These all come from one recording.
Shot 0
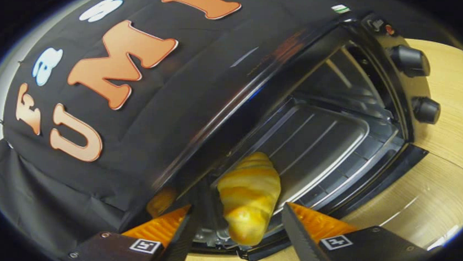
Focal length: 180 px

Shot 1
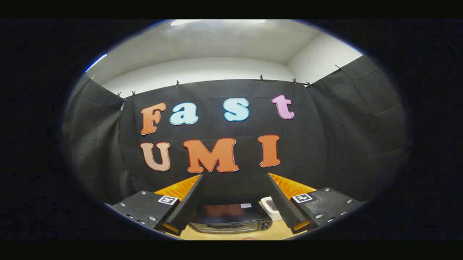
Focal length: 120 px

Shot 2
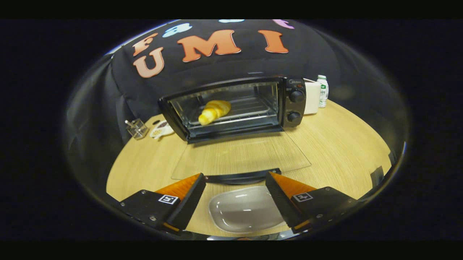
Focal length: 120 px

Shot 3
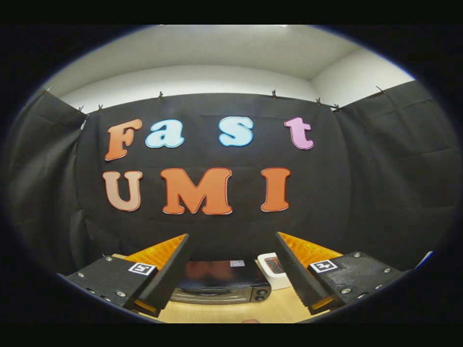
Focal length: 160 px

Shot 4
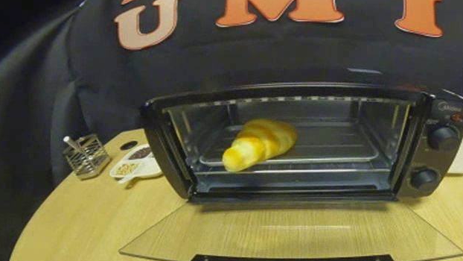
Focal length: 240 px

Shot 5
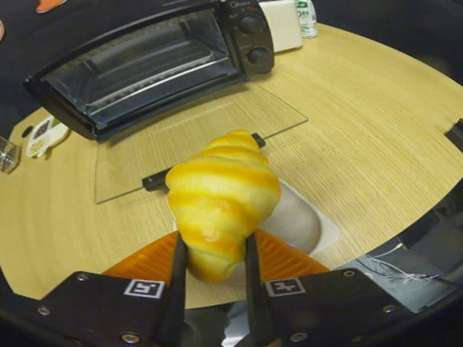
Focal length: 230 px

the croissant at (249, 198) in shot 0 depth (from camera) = 162 millimeters
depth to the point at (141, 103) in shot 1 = 927 millimeters
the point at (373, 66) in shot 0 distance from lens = 89 millimeters
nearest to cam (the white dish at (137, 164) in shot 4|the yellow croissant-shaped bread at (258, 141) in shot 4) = the yellow croissant-shaped bread
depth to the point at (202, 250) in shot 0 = 186 millimeters
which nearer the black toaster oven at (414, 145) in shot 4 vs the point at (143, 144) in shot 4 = the black toaster oven at (414, 145) in shot 4
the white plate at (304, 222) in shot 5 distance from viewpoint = 225 millimeters
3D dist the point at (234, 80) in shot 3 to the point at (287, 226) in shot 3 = 2108 millimeters
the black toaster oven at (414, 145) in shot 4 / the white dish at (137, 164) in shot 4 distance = 528 millimeters
